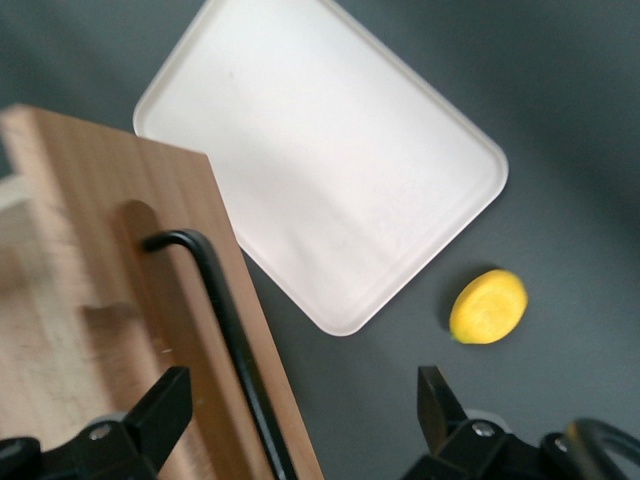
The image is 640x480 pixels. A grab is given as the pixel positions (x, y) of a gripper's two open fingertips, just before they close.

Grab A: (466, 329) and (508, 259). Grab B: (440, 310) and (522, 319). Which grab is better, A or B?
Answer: B

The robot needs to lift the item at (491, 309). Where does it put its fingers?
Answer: [[444, 288], [531, 301]]

